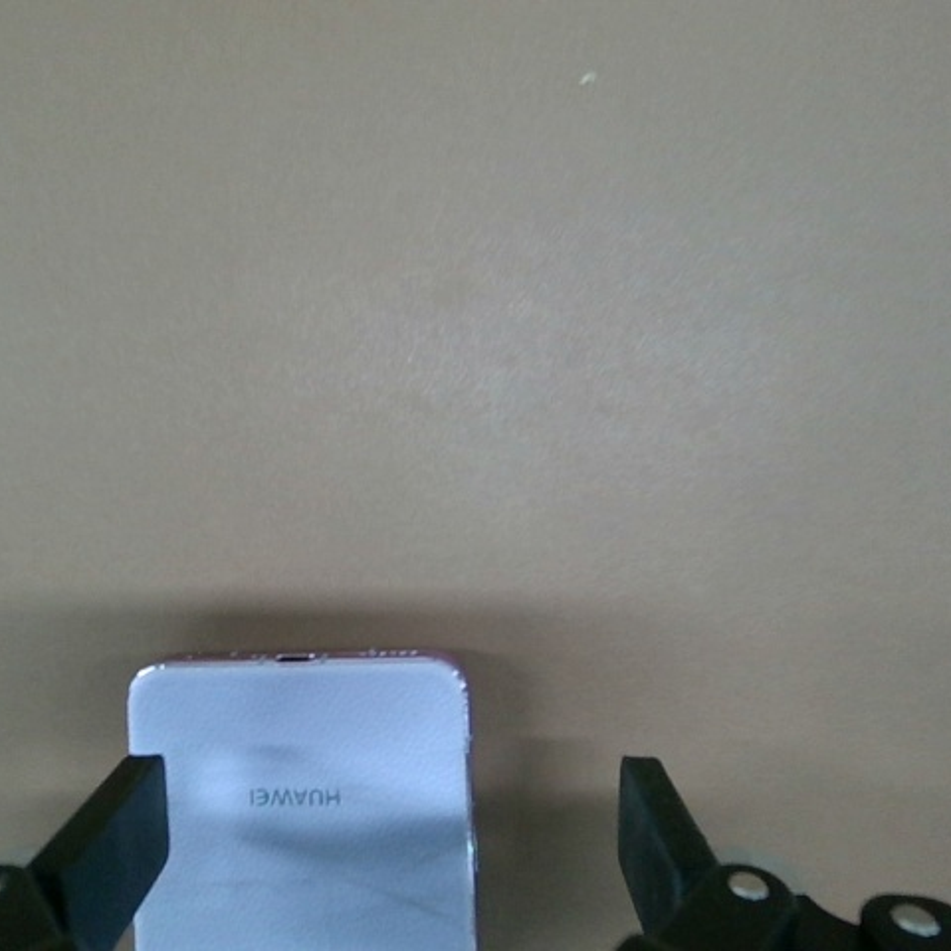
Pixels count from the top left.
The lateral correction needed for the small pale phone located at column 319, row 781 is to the left.
